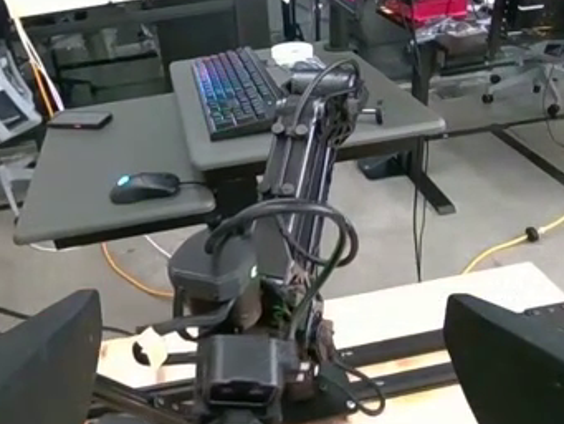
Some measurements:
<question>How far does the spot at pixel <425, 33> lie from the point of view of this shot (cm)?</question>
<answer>approx. 229.1 centimeters</answer>
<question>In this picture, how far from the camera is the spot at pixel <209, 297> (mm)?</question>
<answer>approx. 378 millimeters</answer>
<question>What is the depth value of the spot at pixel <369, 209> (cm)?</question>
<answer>approx. 255.3 centimeters</answer>
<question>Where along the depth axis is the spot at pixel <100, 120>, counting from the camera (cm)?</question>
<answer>approx. 130.4 centimeters</answer>
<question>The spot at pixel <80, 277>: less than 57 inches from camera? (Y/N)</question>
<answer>N</answer>
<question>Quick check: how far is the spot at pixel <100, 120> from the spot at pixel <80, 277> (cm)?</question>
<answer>approx. 112.5 centimeters</answer>
